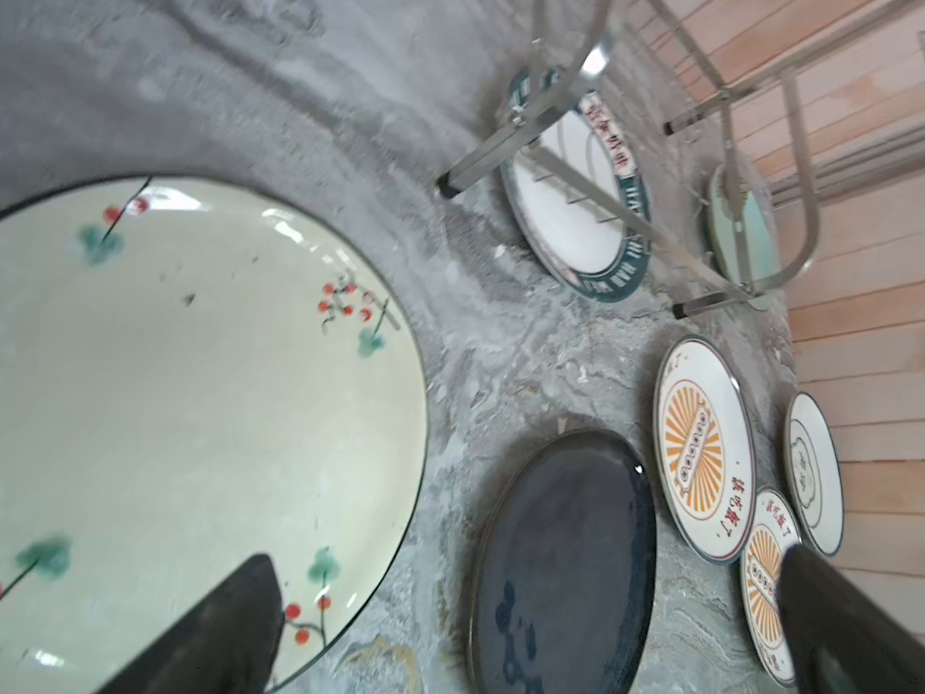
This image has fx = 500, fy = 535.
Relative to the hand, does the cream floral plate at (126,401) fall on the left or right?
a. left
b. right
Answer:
a
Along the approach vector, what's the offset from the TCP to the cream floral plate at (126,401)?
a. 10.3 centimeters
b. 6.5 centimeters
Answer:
a
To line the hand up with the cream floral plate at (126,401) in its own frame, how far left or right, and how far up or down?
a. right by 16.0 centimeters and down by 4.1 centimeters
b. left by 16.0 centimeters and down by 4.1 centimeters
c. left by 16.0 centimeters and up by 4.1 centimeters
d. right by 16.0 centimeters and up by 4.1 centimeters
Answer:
b
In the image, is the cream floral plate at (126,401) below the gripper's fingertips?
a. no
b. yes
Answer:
a
